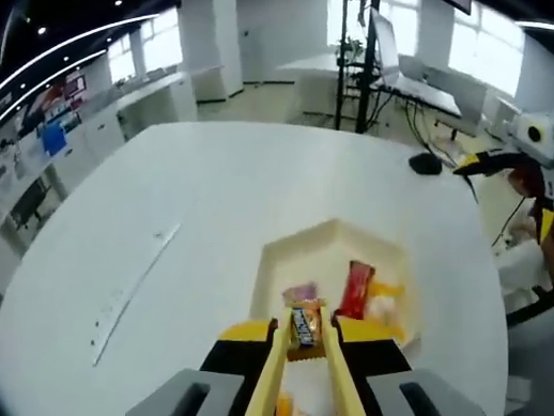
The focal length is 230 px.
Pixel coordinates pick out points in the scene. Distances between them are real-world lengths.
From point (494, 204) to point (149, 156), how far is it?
2460mm

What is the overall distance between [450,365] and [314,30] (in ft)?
15.454

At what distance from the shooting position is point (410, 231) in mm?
327

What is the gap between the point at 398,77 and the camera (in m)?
0.670

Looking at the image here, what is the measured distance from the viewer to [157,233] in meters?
0.378

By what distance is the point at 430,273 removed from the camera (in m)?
0.264

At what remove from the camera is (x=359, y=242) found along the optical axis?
0.991 ft

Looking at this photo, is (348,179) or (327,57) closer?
(348,179)

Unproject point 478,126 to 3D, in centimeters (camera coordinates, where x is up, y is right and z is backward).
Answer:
(89.9, 202.8, -152.0)

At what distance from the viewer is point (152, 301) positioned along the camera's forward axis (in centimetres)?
27.9

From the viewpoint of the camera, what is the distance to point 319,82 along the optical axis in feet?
6.727

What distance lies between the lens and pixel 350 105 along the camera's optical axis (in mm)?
2943

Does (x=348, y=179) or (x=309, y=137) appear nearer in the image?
(x=348, y=179)

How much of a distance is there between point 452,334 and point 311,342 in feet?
0.799

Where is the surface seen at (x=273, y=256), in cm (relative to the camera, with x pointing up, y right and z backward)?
(-6.4, -0.6, -29.8)

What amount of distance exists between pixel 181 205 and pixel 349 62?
137.5 centimetres

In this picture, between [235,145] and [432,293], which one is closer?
[432,293]

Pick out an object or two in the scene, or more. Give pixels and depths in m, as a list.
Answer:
- white round bench (169,217): 0.407 m
- dark-wrapped candy bar (305,327): 0.107 m
- cream hexagonal tray (274,265): 0.295 m
